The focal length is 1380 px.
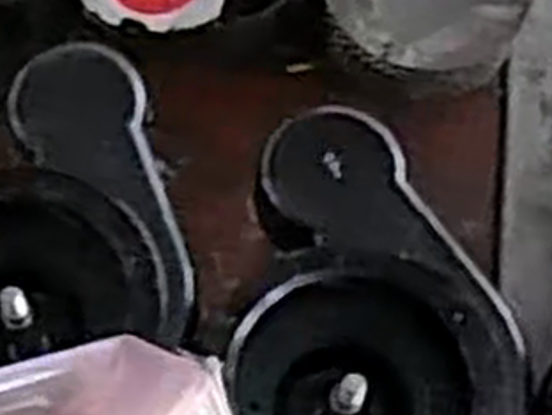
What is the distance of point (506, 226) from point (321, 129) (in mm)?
212

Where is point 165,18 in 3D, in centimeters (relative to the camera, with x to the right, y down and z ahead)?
(-5.8, -9.8, 71.9)

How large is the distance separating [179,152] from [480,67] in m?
0.160

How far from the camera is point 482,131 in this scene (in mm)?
724

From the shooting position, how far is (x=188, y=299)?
0.508m

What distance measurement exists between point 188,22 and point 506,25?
6.39 inches

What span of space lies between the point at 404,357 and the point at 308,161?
82mm

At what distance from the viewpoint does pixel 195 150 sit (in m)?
0.725

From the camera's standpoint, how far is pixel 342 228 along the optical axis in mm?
516

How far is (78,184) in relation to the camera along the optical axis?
519mm

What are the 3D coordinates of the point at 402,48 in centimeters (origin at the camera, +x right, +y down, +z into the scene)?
(6.4, -8.1, 72.2)

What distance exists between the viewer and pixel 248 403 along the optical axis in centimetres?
50.9

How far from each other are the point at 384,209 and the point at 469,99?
0.218 m

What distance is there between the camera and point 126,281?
504 millimetres

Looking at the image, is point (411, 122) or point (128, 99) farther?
point (411, 122)

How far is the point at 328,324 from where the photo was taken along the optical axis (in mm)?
523

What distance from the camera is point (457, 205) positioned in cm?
71.3

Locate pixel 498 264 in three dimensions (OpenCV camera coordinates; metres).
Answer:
(0.110, 0.029, 0.701)

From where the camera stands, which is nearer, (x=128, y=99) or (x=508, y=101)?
(x=128, y=99)

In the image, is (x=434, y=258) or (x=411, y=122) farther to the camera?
(x=411, y=122)

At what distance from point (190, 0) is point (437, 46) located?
0.129 m
